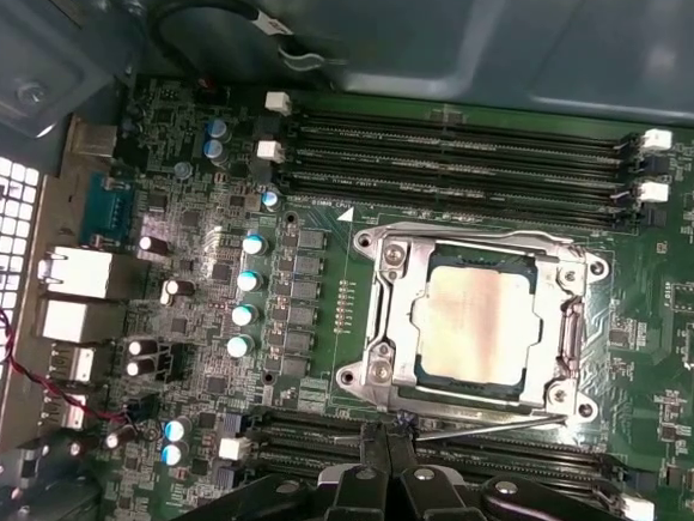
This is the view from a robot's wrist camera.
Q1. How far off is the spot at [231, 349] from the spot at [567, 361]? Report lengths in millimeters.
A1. Around 133 mm.

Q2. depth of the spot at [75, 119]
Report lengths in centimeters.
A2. Around 18.5 cm.

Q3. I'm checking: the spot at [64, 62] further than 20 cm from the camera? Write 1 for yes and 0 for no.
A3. 0

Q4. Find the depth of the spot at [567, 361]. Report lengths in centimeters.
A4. Around 18.3 cm.

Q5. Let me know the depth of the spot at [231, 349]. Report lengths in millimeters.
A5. Around 191 mm.

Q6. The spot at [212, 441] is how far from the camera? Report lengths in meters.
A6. Around 0.196 m.

